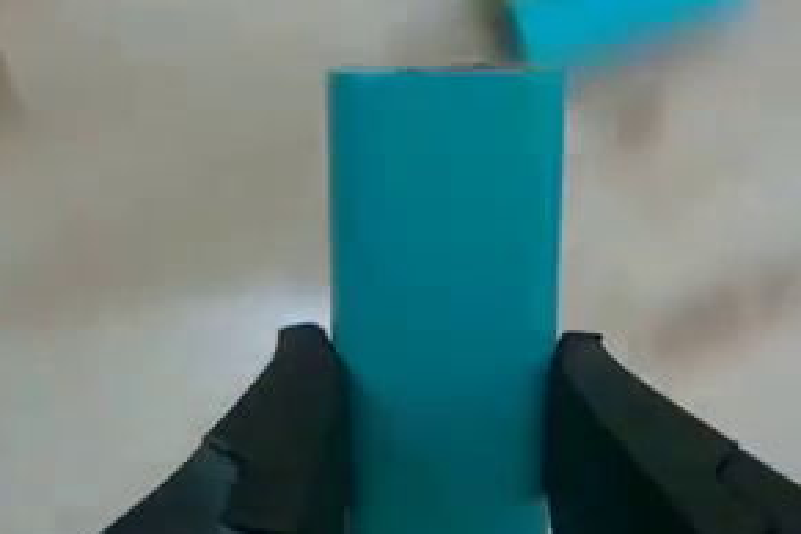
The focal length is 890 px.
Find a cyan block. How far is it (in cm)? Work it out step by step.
Location: (447, 139)
Edge pixels: (353, 386), (543, 386)
Size in the image = 543 - 353 = 190 px
True size ~ 2.0 cm
Depth = focal length * true size / size in the image = 890 * 2.0 / 190 = 9.4 cm
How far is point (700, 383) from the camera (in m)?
0.285
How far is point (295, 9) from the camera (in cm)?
24.6
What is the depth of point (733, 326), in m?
0.287
